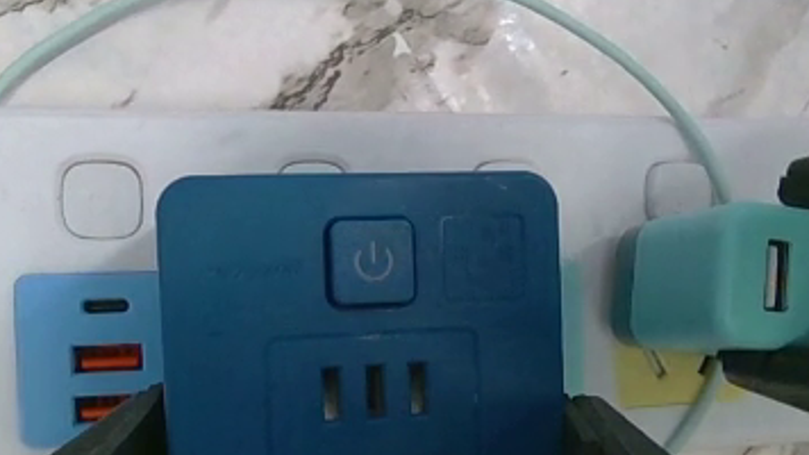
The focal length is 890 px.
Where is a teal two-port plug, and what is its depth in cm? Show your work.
Position in the image: (741, 276)
Opposite edges: (763, 203), (763, 349)
Size in the image = 349 - 203 = 146 px
Physical size ≈ 2.5 cm
Depth = focal length · physical size / size in the image = 890 · 2.5 / 146 = 15.2 cm
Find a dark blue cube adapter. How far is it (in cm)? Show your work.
Position in the image: (364, 326)
Opposite edges: (167, 387), (563, 371)
Size in the image = √((563 - 167)² + (387 - 371)²) = 396 px
Physical size ≈ 5.8 cm
Depth = focal length · physical size / size in the image = 890 · 5.8 / 396 = 13.0 cm
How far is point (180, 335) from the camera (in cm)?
12.2
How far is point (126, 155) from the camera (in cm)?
17.5
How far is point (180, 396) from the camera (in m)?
0.122
